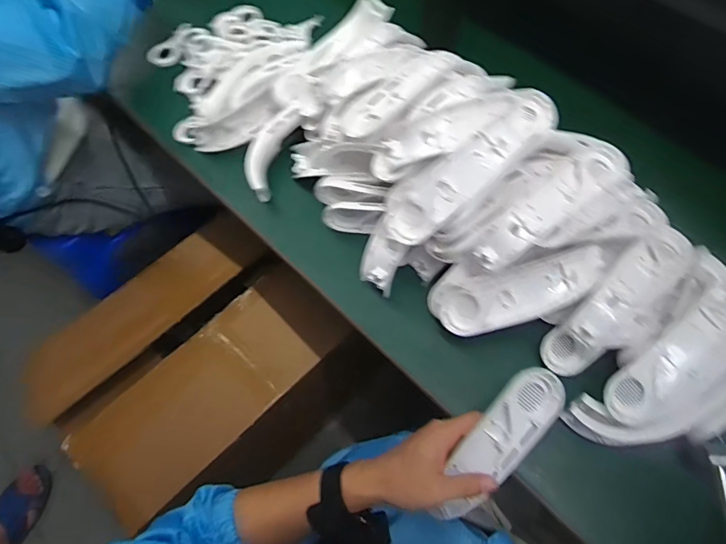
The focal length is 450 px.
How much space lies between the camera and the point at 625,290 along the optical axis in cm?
46.3

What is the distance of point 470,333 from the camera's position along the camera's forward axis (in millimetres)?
490

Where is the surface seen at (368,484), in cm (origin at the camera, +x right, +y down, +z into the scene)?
(0.7, 19.6, 41.0)

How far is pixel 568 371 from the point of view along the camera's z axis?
0.493 m

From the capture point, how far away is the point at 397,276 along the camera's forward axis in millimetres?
731

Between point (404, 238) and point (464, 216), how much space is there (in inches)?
2.76

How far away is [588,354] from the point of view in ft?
1.566

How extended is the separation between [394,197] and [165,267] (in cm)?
64.3

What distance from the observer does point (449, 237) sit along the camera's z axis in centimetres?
48.4

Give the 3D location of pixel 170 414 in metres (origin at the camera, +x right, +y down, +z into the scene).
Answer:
(-0.362, 0.272, 0.890)

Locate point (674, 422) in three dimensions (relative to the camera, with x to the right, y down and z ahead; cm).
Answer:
(30.8, 14.8, 40.9)

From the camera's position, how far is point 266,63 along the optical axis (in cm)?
69.0

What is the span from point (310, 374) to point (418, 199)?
498 mm

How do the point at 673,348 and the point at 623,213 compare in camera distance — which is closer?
the point at 673,348

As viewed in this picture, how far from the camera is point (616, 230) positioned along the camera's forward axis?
18.77 inches

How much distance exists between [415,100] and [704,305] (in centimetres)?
39.1

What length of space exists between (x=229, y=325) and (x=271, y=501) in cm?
51.2

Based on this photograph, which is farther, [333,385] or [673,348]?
[333,385]

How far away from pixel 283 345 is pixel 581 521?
22.98 inches

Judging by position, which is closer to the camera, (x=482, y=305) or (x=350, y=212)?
(x=482, y=305)

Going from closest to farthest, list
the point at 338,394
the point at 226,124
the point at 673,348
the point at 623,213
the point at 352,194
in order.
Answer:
1. the point at 673,348
2. the point at 623,213
3. the point at 352,194
4. the point at 226,124
5. the point at 338,394

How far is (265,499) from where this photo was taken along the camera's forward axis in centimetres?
43.0

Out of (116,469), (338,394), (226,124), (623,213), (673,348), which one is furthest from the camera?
(338,394)
